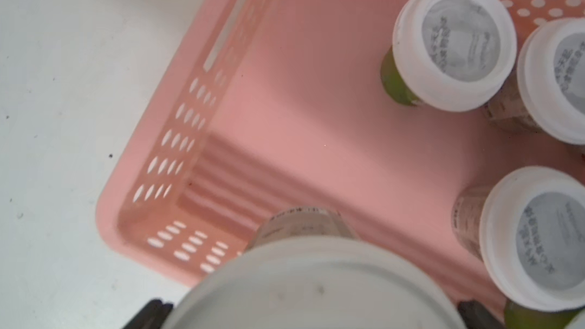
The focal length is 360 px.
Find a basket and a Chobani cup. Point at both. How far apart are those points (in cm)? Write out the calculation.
Basket: at (273, 126), depth ≈ 26.8 cm
Chobani cup: at (450, 58), depth ≈ 20.9 cm
Difference in the image plane ≈ 11.3 cm
Depth difference = 26.8 - 20.9 = 5.9 cm
Distance = √(difference in the image plane² + depth difference²) = √(11.3² + 5.9²) = 12.7 cm
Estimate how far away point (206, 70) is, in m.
0.207
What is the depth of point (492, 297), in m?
0.267
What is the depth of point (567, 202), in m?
0.202
